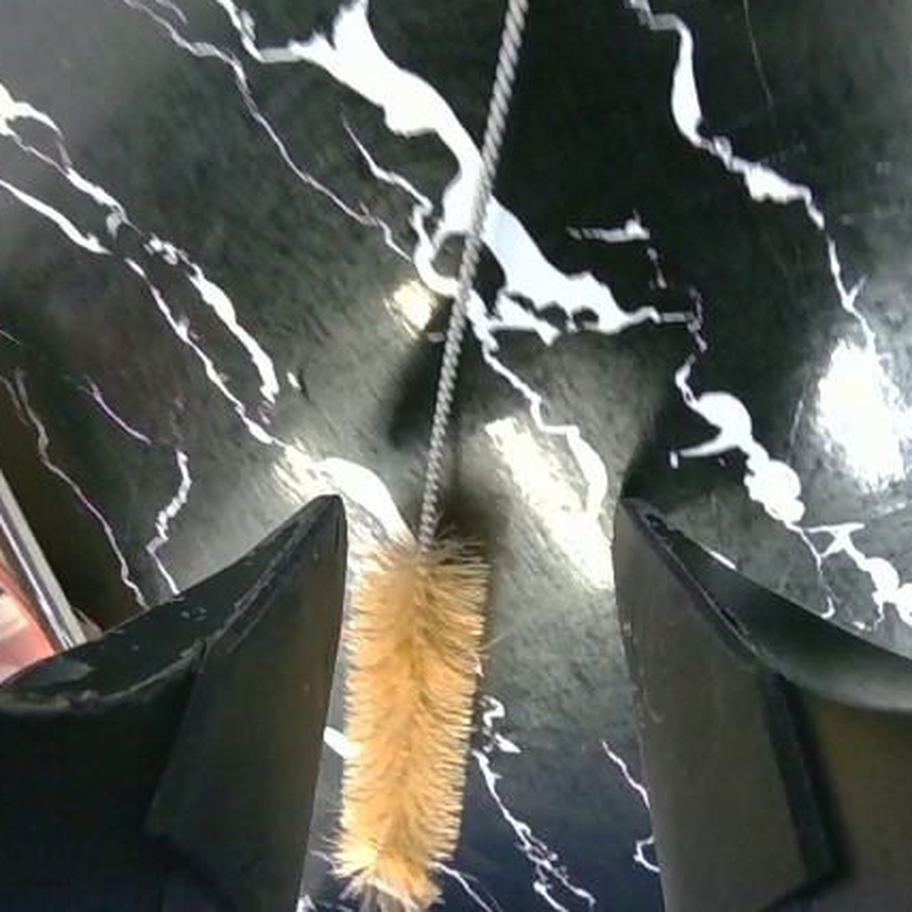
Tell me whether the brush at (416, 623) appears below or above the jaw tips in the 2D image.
below
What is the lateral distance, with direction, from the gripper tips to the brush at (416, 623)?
left by 0.5 in
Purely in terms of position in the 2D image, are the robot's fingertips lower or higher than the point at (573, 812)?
higher
